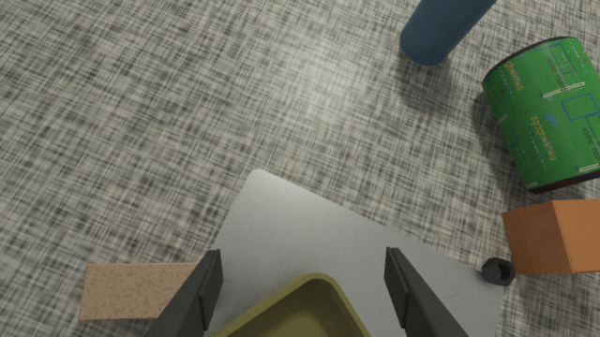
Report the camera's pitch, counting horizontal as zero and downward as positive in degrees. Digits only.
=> 71
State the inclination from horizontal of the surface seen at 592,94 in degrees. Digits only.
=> 2
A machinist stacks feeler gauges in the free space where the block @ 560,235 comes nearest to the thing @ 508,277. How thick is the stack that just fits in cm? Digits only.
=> 0.8
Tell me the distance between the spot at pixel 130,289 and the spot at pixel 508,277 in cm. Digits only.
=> 26.6
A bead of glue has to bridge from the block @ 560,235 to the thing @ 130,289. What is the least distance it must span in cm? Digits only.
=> 23.6
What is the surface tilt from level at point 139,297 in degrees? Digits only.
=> 0
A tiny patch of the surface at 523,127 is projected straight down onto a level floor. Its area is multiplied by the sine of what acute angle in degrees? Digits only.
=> 8
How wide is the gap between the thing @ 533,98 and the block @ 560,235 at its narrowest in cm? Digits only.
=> 1.0
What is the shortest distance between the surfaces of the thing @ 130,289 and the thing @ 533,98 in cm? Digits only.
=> 25.0
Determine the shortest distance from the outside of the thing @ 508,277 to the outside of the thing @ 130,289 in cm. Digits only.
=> 20.7
